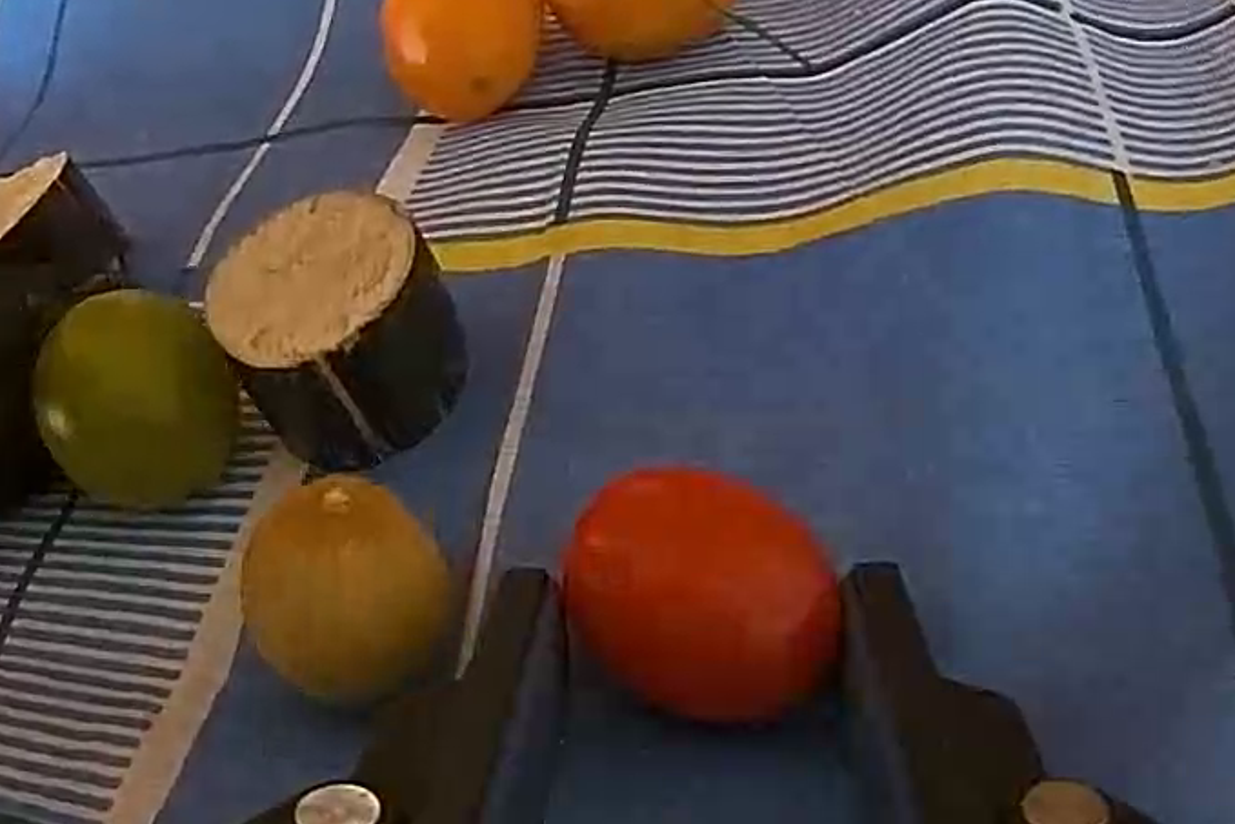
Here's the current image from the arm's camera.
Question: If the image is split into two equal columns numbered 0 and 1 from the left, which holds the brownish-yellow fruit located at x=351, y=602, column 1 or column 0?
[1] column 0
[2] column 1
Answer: 1

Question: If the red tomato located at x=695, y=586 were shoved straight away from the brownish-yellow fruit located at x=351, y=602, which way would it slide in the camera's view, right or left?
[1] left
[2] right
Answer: 2

